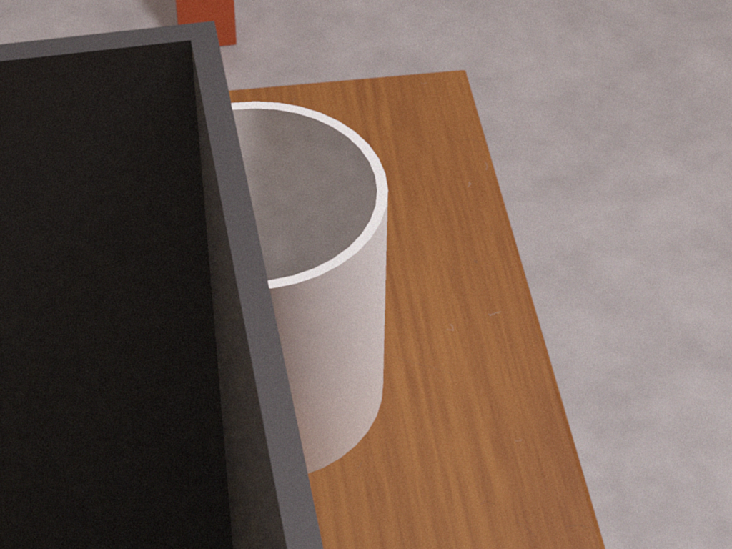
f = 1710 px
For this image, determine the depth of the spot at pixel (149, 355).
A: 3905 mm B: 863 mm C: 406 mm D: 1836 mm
C
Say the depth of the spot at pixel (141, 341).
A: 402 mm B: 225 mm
A
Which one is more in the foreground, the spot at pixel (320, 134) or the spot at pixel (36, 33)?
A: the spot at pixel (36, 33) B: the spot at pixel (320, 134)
B
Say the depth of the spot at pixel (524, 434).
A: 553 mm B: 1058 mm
A
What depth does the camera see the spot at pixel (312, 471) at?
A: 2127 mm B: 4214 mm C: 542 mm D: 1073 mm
C
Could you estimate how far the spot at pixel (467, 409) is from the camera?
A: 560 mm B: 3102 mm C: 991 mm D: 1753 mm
A
